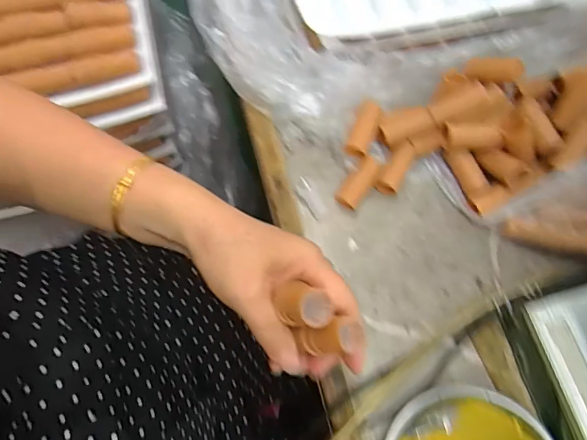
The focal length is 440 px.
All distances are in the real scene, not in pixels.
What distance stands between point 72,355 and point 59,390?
20 mm

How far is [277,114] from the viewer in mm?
385

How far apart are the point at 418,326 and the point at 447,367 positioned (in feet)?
0.125

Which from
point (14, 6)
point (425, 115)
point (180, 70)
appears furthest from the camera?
point (180, 70)

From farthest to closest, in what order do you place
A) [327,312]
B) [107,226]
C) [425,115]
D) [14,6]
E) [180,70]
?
[180,70] > [14,6] > [425,115] > [107,226] > [327,312]

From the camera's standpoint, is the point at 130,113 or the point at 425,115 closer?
the point at 425,115

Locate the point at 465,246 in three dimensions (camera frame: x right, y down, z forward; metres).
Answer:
(0.150, 0.023, 0.385)

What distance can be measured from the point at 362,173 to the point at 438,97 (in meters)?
0.094

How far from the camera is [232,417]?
0.437 meters

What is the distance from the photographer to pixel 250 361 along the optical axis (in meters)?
0.456

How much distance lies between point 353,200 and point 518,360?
0.594 ft

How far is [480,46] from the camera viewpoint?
39.5cm

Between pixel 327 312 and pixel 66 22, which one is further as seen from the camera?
pixel 66 22

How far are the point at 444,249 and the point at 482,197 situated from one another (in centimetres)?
5.5

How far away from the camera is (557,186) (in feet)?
1.167

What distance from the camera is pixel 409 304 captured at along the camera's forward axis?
1.211 feet

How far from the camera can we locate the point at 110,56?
412 millimetres

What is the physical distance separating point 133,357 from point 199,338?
0.371 ft

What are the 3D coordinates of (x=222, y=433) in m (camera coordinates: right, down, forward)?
(-0.069, 0.209, 0.432)

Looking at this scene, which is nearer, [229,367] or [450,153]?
[450,153]

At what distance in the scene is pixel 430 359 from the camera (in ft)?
1.112

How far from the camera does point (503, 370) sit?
0.347 metres

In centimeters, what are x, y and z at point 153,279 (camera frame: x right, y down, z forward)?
(-13.5, 5.8, 42.8)
